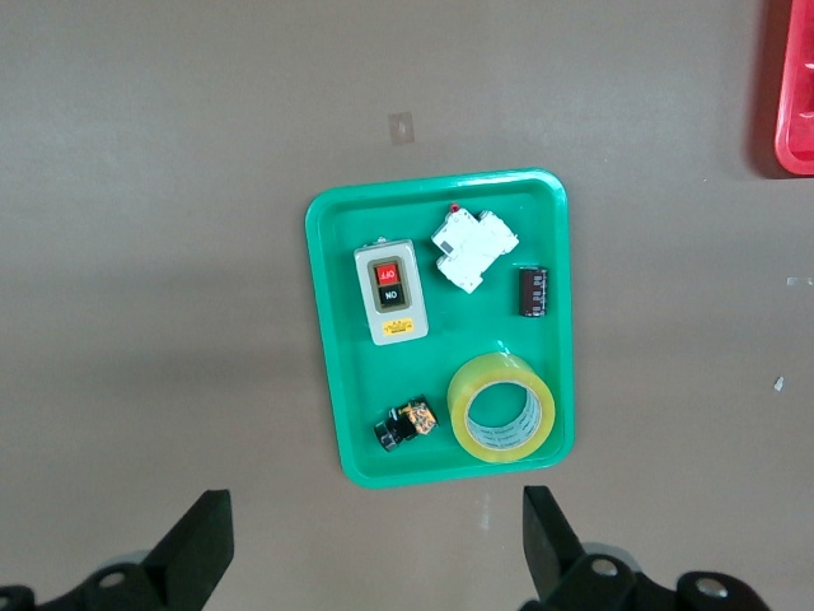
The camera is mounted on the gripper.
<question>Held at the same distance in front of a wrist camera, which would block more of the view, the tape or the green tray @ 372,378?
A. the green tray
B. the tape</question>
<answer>A</answer>
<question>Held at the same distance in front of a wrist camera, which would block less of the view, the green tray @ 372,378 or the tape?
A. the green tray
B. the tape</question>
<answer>B</answer>
